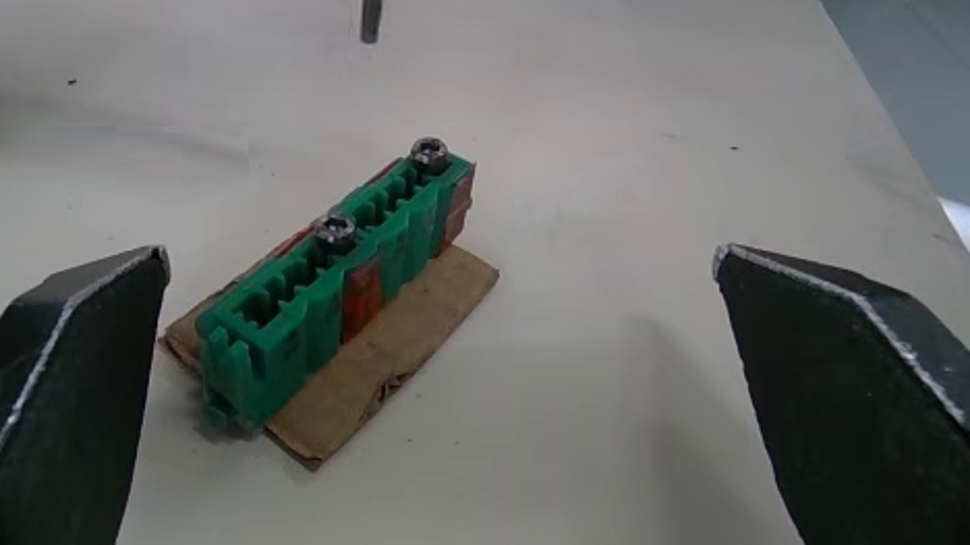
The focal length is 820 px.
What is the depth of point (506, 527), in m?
0.093
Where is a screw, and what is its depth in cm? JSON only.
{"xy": [430, 152], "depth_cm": 11.9}
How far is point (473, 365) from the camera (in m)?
0.110
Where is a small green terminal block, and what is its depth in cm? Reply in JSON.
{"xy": [320, 289], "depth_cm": 10.0}
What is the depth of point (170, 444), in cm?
9.8
